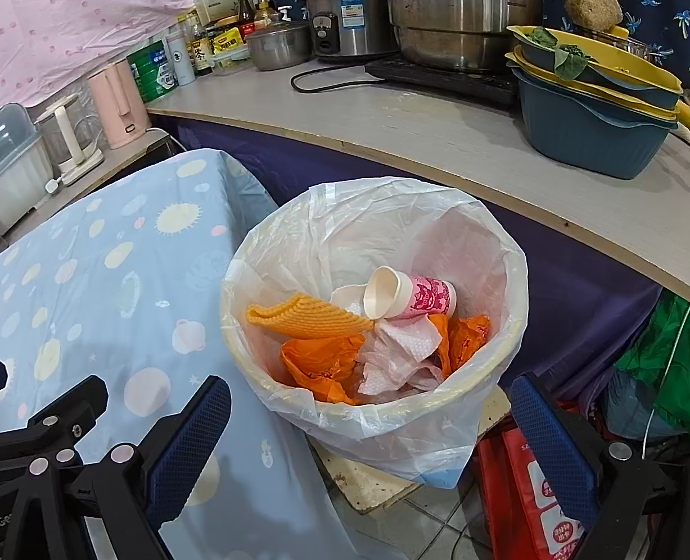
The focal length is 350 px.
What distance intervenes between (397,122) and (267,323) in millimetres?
322

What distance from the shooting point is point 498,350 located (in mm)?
207

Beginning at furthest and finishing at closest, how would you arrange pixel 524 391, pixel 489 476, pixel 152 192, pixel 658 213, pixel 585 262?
pixel 489 476 > pixel 152 192 > pixel 585 262 > pixel 658 213 > pixel 524 391

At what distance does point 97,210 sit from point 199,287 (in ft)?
1.046

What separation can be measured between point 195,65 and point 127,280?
3.072ft

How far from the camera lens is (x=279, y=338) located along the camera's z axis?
0.297m

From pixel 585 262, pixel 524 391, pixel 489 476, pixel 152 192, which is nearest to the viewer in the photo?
pixel 524 391

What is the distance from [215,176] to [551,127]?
0.453 m

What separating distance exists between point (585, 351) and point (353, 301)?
396 millimetres

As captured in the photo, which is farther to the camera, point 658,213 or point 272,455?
point 658,213

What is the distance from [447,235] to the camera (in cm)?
34.3

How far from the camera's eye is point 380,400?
339 millimetres

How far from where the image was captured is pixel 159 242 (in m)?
0.383

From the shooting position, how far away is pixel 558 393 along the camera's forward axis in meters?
0.579

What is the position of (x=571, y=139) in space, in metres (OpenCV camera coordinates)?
(0.246, -0.158, 0.303)

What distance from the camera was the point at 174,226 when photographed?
0.401m

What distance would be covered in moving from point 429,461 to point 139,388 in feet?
0.815

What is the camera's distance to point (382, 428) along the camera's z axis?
184 mm

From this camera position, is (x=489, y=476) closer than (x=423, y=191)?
No

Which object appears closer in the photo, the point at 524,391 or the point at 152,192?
the point at 524,391

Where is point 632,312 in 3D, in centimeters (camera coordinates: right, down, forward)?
(39.0, 4.4, 35.6)

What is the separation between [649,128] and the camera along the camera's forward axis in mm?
233

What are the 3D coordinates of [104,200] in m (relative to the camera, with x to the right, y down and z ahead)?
(-0.410, -0.134, 0.478)
